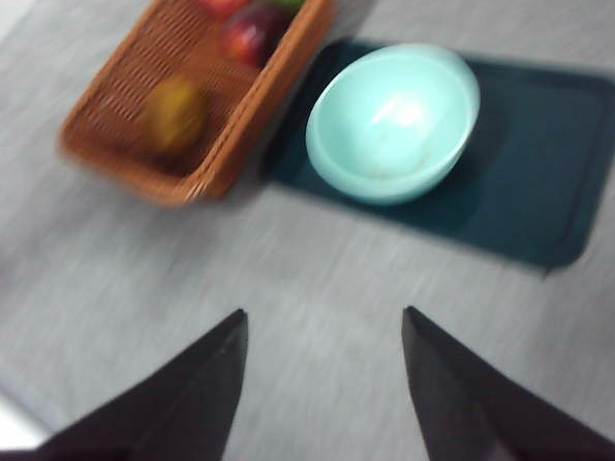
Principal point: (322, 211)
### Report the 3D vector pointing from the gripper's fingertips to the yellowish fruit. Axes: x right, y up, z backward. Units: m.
(-0.137, 0.121, -0.311)

